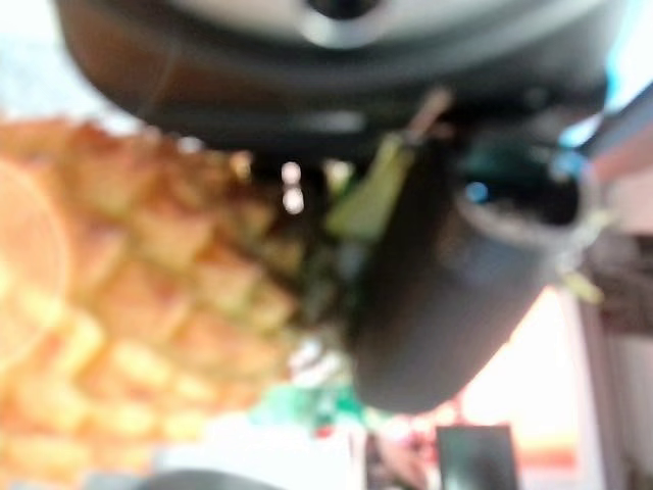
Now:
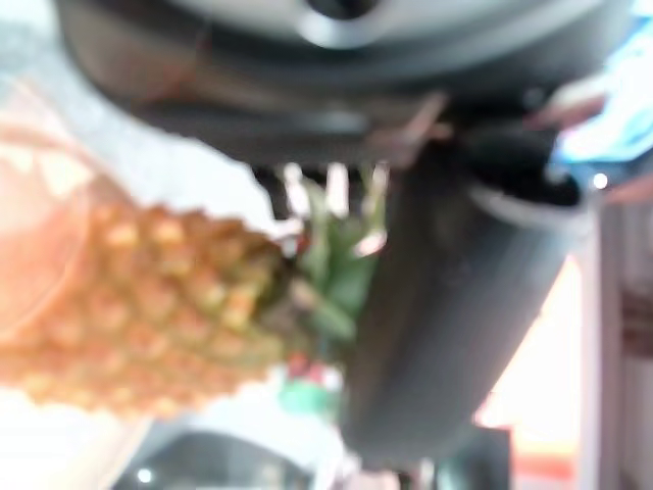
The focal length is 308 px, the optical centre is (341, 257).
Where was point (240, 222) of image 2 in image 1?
moved
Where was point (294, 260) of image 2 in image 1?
moved
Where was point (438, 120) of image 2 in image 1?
on the gripper
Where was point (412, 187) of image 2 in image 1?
on the gripper
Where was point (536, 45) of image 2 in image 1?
on the gripper
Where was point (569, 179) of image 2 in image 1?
on the gripper
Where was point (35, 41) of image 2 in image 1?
out of view
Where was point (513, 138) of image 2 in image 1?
on the gripper
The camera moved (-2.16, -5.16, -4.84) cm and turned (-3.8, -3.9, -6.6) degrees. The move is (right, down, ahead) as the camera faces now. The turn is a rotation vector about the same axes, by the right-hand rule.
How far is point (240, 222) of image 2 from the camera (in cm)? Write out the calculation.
In image 1: it moved, so can't triangulate
Depth by eye ≈ 14.4 cm
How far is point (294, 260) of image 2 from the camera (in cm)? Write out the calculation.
In image 1: it moved, so can't triangulate
Depth by eye ≈ 14.2 cm
